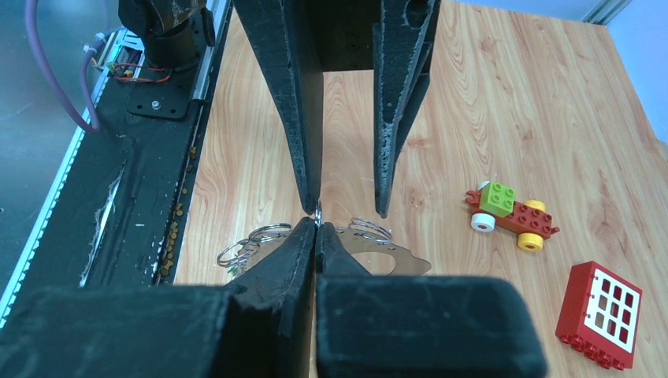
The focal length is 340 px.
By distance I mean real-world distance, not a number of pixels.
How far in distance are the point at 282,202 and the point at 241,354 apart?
1.192 ft

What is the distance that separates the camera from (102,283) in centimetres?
33.6

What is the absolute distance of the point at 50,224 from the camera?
0.349 metres

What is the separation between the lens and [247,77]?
47.3 cm

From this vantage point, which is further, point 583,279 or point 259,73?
point 259,73

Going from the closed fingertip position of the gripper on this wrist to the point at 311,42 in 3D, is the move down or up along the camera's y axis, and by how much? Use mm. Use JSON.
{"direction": "up", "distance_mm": 84}

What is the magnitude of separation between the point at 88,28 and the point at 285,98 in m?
0.492

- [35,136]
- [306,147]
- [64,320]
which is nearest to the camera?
[64,320]

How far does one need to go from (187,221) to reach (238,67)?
0.766 feet

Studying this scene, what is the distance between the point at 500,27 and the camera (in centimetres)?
60.9

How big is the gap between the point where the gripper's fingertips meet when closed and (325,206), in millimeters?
261

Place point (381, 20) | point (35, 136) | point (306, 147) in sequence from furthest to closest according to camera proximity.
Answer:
point (35, 136) → point (306, 147) → point (381, 20)

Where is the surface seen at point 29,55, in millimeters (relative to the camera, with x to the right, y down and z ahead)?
(-384, -168, 427)

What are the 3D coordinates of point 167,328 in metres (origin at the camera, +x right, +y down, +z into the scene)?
(-0.015, 0.013, 0.031)

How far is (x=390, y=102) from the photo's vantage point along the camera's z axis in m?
0.123

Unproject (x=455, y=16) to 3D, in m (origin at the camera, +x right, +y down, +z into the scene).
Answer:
(0.224, -0.307, 0.601)

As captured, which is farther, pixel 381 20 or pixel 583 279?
pixel 583 279

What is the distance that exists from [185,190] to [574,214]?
51.3 cm

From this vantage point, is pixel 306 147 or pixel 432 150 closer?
pixel 306 147

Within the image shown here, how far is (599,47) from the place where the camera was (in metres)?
0.632

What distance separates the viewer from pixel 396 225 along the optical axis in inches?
16.30

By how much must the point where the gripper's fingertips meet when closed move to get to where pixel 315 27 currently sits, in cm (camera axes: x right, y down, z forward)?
(-0.1, -8.9, 0.1)

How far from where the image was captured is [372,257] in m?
0.393

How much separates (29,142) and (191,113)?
0.582ft

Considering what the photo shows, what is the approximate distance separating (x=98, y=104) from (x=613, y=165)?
729mm

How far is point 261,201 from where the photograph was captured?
0.399 meters

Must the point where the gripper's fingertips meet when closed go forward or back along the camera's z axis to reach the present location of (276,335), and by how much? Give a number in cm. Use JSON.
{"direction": "back", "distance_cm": 9.8}
